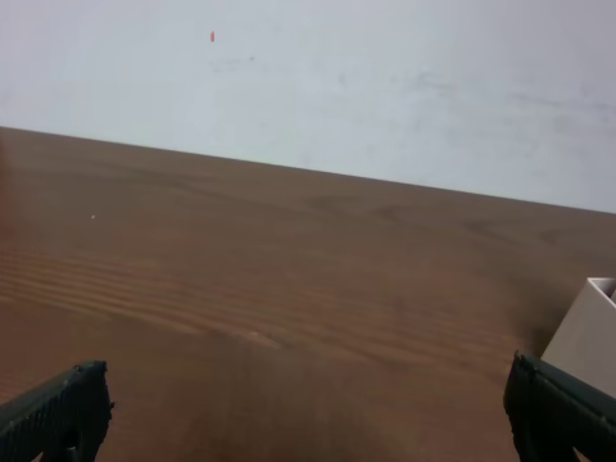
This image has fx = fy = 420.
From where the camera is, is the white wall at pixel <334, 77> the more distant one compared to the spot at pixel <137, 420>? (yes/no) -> Yes.
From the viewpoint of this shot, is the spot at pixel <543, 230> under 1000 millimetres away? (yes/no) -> Yes.
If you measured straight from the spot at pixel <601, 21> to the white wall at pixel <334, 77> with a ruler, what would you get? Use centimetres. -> Around 31.6 centimetres.
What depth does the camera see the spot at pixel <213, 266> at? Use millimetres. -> Around 403 millimetres.
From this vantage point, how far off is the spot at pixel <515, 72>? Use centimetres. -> Around 52.6 centimetres.
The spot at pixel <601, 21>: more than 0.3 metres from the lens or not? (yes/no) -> Yes.
